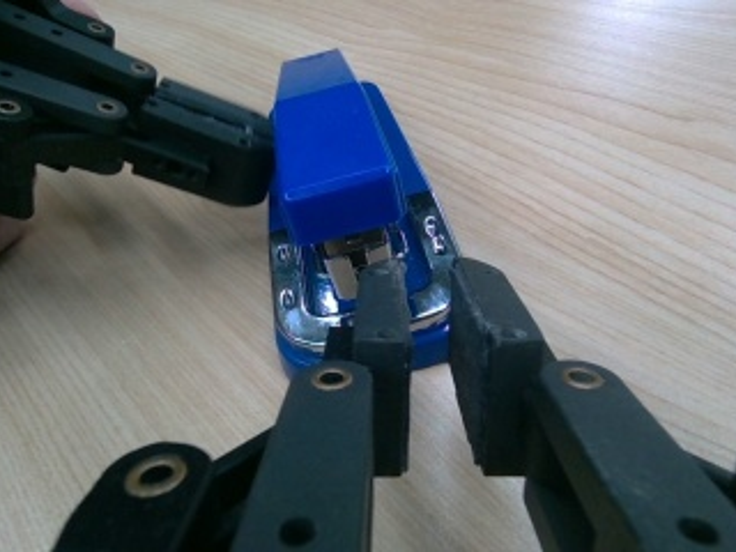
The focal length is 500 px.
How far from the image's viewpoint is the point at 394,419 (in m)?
0.072

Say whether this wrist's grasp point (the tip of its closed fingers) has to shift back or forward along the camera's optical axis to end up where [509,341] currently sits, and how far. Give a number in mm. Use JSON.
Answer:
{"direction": "back", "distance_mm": 40}

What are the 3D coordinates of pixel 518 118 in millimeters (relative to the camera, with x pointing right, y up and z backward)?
(60, 63, -196)

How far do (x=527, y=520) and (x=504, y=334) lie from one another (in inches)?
2.25

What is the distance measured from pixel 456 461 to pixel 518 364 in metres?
0.055

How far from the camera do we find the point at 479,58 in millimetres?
230

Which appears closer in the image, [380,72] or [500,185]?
[500,185]

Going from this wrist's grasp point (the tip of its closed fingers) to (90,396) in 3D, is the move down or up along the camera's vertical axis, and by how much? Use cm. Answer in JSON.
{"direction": "down", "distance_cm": 2.9}

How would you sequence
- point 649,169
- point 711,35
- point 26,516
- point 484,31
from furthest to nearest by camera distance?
point 484,31 > point 711,35 > point 649,169 > point 26,516

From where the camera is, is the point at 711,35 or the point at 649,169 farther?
the point at 711,35

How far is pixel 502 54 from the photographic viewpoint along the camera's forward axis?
0.750 feet

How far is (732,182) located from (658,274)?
4.9cm

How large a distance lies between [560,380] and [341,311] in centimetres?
6.2

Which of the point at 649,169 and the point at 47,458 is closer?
the point at 47,458

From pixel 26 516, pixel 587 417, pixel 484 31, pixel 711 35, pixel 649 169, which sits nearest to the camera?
pixel 587 417

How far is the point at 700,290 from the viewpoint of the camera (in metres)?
0.134

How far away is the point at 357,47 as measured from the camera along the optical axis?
0.840 feet

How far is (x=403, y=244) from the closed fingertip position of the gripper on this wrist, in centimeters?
2.8

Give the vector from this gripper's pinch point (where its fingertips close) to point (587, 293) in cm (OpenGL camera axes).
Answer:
(4.9, 0.1, -2.8)

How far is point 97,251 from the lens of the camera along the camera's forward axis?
0.626ft

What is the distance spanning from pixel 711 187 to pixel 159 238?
0.630 ft

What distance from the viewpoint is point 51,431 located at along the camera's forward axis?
0.475ft

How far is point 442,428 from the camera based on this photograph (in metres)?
0.123

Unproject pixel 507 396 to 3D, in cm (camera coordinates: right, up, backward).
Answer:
(2.1, -1.8, -7.4)

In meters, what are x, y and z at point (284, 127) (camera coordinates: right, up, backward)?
(-0.016, 0.029, -0.099)

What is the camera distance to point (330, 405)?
6.1 centimetres

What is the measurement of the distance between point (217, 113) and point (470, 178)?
0.088m
